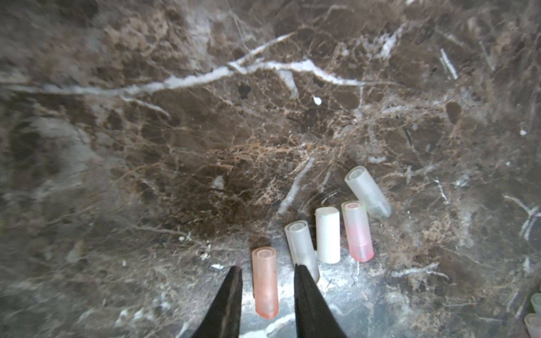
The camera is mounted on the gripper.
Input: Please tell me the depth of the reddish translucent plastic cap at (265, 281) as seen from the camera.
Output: 11.3 cm.
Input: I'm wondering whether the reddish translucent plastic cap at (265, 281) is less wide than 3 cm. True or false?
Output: True.
